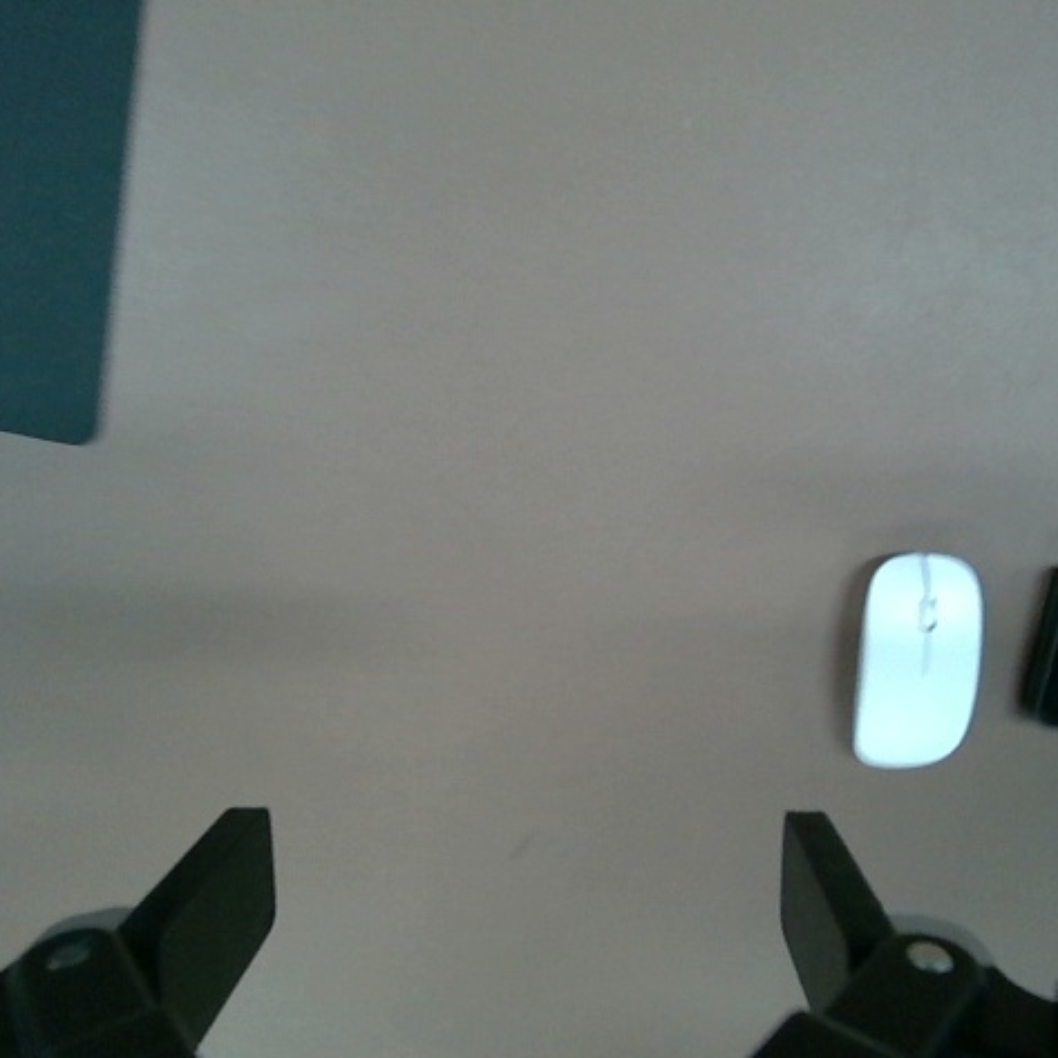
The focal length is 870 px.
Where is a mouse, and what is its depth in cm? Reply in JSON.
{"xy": [920, 654], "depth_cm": 41.6}
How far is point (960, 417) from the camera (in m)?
0.418
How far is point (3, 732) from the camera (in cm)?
42.8
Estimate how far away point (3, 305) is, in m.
0.386
